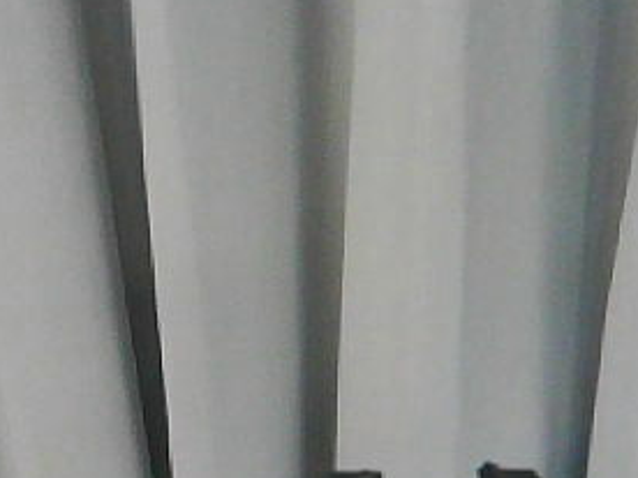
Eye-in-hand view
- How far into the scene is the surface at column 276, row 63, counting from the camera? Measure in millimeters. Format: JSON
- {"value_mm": 522}
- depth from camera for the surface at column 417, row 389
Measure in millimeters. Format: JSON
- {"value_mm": 525}
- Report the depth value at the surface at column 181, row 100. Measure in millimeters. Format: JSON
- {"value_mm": 511}
